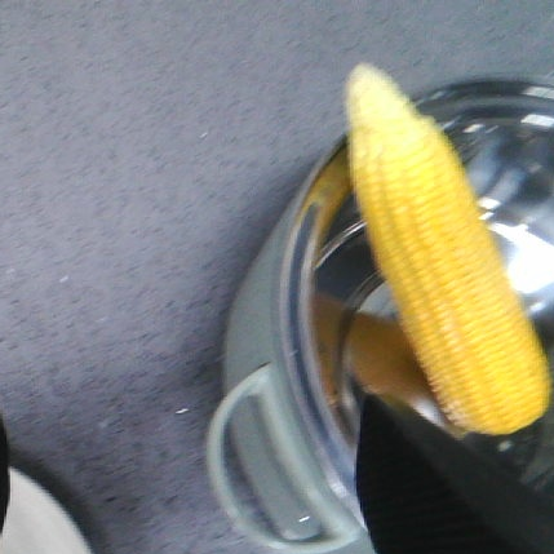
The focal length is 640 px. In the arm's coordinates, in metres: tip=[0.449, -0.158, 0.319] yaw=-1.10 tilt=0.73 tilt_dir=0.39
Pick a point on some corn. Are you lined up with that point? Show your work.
Corn: pixel (475, 345)
Going straight down, the gripper lands at: (138, 493)
Offset right in the picture ≈ 0.141 m
Offset up in the picture ≈ 0.058 m
Picture right, in the arm's axes = (cos(yaw), sin(yaw)) = (cos(-1.10), sin(-1.10)) = (0.454, -0.891)
Picture up, in the arm's axes = (-sin(yaw), cos(yaw)) = (0.891, 0.454)
Move = offset right × picture right + offset up × picture up = 0.141 × (0.454, -0.891) + 0.058 × (0.891, 0.454) = (0.116, -0.099) m
Target = tip + move = (0.449, -0.158) + (0.116, -0.099) = (0.565, -0.257) m
Length of the move = √(0.116² + (-0.099)²) = 0.153 m
Lined up (within 0.02 m)? 0.153 ≥ 0.02, so no
